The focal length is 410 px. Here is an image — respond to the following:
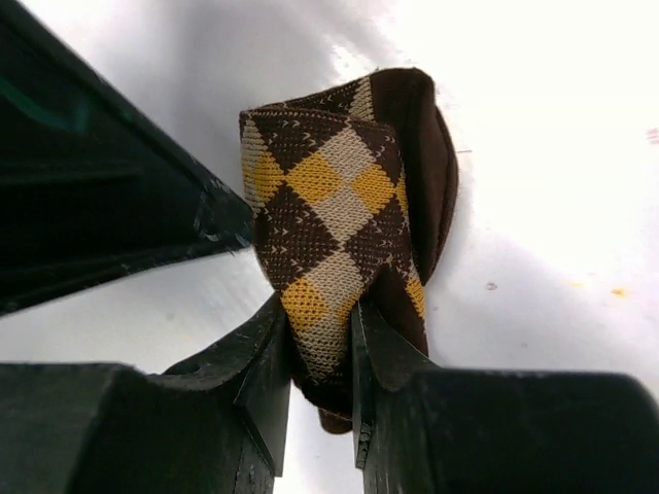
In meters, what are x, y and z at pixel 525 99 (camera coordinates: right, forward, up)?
(0.069, 0.147, 0.053)

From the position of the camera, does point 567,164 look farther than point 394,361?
Yes

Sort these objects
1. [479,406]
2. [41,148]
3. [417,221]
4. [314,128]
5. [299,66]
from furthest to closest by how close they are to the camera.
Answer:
[299,66]
[417,221]
[314,128]
[41,148]
[479,406]

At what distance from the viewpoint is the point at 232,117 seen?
0.174 m

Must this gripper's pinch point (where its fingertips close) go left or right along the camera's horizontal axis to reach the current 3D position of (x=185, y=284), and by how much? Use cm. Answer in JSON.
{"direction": "left", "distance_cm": 6.4}

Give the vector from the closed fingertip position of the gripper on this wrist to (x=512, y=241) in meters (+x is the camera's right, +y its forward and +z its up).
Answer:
(0.070, 0.001, 0.020)

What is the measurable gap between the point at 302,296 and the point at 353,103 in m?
0.068

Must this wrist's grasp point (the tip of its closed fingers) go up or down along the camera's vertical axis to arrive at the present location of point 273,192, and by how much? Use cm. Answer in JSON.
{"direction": "up", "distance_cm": 3.3}

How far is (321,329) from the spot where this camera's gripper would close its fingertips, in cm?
3.5

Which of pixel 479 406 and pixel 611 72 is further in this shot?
pixel 611 72

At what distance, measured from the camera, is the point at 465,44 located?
0.150 metres

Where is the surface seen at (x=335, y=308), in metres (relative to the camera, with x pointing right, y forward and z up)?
(-0.001, 0.114, -0.018)

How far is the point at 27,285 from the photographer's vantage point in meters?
0.077

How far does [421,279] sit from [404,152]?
4.5 cm

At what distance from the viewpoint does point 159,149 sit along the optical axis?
0.089 metres

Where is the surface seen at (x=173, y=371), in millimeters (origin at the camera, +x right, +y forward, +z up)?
(-30, 74, -23)

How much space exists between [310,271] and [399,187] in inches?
1.55

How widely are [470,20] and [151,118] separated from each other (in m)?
0.141

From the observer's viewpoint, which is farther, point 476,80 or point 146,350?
point 146,350

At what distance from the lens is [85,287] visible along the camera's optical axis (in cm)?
8.6

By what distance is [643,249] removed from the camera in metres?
0.140

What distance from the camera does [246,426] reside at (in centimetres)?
7.1

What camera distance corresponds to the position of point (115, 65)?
0.611ft

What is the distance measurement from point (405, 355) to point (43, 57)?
88 millimetres

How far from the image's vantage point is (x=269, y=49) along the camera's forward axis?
16.8cm

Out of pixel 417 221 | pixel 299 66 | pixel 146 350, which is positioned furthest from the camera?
pixel 146 350

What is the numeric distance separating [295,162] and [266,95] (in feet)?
0.240
